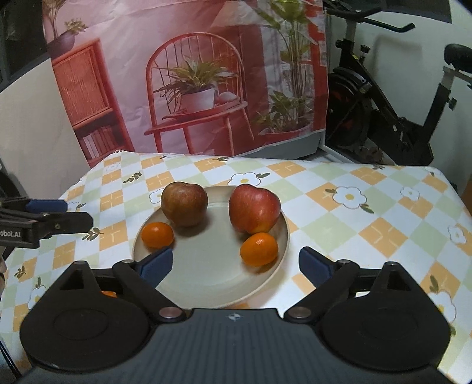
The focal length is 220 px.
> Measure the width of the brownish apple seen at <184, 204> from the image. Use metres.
Around 0.063 metres, I'd say.
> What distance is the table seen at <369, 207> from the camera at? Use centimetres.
Around 28.5 centimetres.
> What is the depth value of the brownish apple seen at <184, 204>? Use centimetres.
27.1 centimetres, roughly.
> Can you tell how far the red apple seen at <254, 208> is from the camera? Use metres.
Somewhere near 0.242 metres.
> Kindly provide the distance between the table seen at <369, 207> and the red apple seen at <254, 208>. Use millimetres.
It comes to 184 millimetres.
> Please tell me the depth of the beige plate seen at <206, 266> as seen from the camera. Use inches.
Depth: 9.8 inches.
